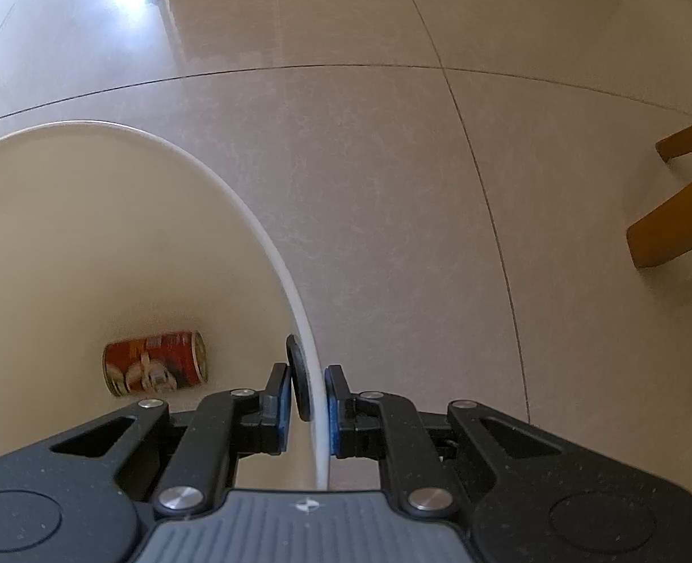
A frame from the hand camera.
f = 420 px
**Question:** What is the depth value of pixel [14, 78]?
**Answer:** ~47.1 centimetres.

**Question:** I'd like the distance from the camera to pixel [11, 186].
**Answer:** ~14.6 centimetres.

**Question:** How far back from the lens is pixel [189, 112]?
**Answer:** ~47.6 centimetres.

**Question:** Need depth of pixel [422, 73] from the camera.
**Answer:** ~53.9 centimetres.

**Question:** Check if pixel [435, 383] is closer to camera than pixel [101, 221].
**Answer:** Nope.

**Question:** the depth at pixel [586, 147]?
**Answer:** ~54.3 centimetres.

